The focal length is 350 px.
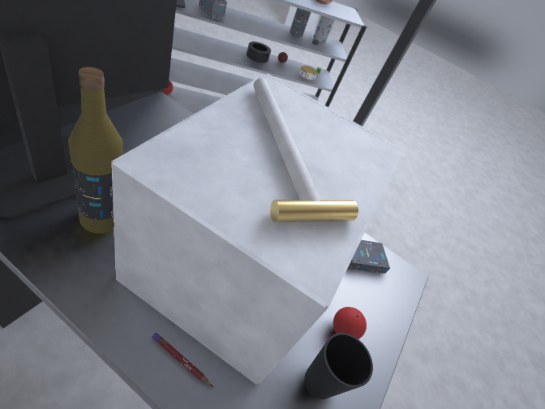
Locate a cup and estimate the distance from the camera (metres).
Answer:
[343, 365], 0.566 metres

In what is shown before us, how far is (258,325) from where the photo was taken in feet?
1.463

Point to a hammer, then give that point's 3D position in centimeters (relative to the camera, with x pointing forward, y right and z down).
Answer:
[298,174], at (46.1, 3.3, -4.0)

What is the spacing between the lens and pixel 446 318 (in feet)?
5.232

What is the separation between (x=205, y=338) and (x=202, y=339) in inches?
0.43

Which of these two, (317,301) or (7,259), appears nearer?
(317,301)

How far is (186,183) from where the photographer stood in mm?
420

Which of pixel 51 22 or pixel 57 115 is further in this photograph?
pixel 57 115

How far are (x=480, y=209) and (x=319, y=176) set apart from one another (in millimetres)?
2186

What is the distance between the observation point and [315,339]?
0.630 m

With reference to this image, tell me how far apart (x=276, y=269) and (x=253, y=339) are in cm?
15.2

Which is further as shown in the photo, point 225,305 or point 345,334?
point 345,334

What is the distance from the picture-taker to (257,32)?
152.0 centimetres

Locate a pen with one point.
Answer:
[181,359]

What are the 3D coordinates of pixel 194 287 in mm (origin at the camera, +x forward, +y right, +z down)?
(474, -107, 113)

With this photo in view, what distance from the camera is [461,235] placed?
203.9 cm

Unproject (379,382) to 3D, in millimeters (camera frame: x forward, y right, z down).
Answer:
(613, 185, 309)

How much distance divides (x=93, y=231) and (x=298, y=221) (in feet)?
1.357

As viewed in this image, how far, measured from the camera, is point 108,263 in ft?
1.989

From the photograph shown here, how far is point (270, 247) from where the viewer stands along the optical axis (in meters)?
0.394

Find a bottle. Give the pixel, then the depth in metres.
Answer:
(94, 155), 0.510 metres
